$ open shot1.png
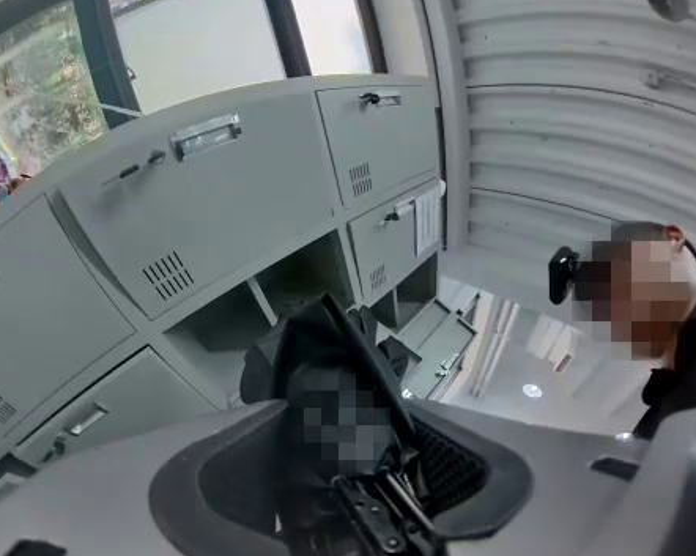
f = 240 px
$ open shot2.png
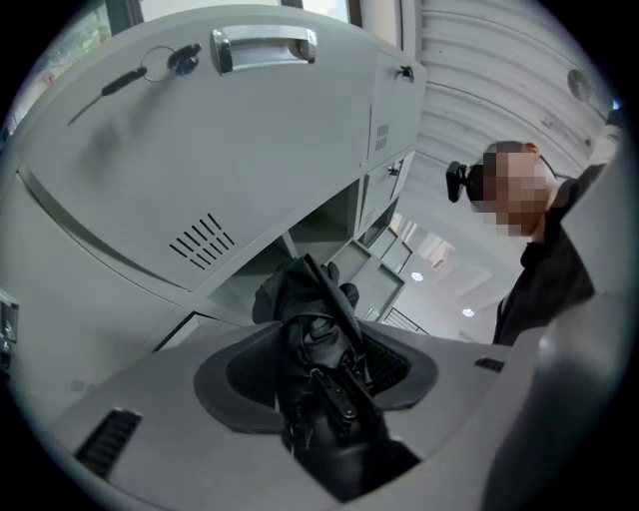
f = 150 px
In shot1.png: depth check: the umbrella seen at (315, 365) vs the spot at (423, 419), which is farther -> umbrella seen at (315, 365)
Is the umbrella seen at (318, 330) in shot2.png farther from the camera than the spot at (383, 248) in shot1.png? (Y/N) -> N
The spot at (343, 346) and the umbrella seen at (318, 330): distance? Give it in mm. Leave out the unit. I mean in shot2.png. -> 21
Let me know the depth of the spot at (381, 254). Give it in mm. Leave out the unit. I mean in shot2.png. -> 902
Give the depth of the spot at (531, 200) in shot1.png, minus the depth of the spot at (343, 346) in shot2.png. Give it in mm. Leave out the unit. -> 1335
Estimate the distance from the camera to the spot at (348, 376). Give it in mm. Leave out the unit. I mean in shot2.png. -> 78
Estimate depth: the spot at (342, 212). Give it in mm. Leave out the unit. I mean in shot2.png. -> 515
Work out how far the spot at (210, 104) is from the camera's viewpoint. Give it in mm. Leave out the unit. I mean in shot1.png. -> 294
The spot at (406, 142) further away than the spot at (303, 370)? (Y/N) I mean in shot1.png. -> Y
